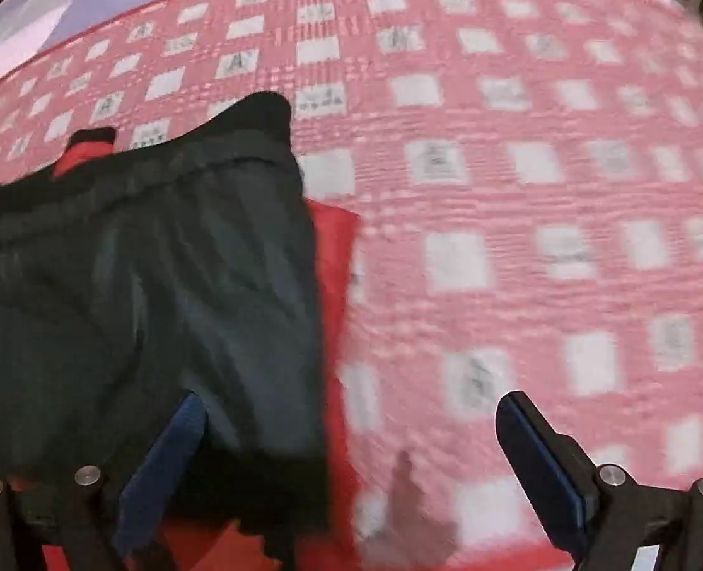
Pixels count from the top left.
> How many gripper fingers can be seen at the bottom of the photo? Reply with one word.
Two
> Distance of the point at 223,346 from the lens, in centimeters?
16.2cm
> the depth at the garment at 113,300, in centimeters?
16.7cm
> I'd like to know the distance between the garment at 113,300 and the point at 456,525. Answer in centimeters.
21.6cm
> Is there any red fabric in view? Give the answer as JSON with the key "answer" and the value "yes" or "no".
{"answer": "yes"}
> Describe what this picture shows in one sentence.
A two-fingered gripper is above a pink and white checked cloth, with a folded black garment lying on top of red fabric at the left.
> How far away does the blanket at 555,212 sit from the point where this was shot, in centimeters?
23.2cm
